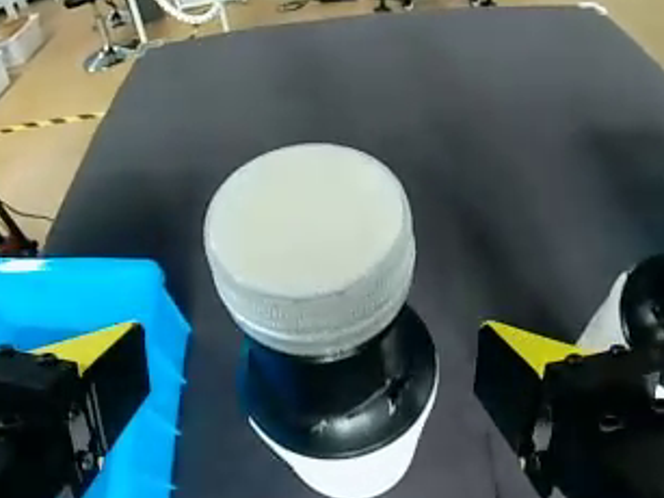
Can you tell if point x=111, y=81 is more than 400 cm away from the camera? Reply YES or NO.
NO.
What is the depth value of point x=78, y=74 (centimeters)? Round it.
Roughly 204 cm.
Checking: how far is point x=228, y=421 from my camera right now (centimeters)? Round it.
Roughly 25 cm.
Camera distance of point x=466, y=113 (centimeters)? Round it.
Roughly 40 cm.
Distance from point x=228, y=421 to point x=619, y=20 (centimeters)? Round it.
Roughly 268 cm.
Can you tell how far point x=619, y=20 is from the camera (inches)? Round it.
Roughly 76 in.
